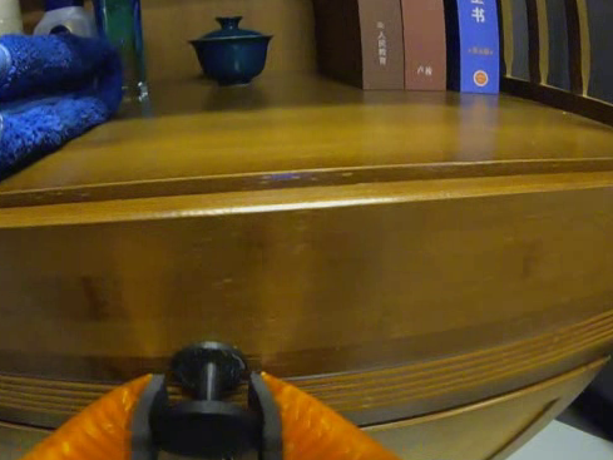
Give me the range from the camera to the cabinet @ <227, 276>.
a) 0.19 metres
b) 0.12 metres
b
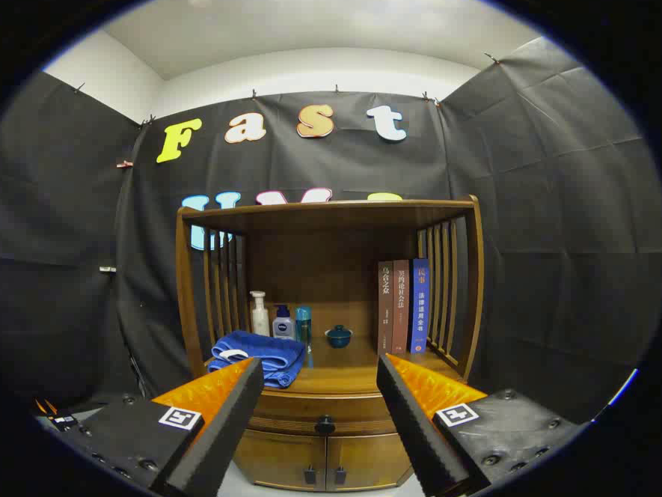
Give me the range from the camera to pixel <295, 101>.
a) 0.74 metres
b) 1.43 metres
b
